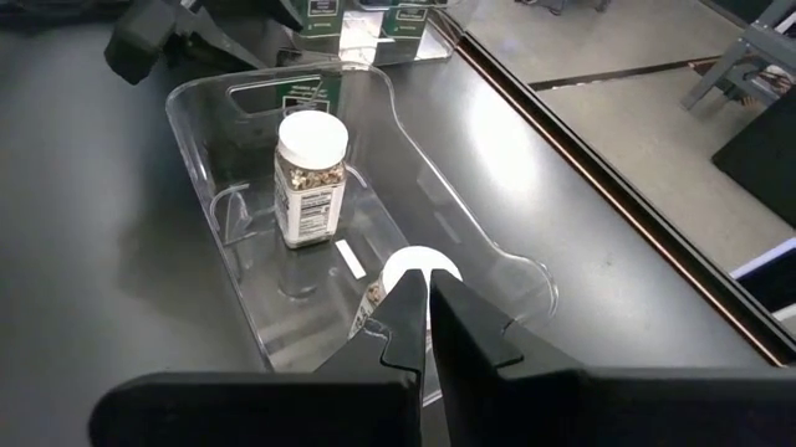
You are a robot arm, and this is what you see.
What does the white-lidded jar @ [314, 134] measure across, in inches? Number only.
2.0
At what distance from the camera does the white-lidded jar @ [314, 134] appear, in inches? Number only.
10.7
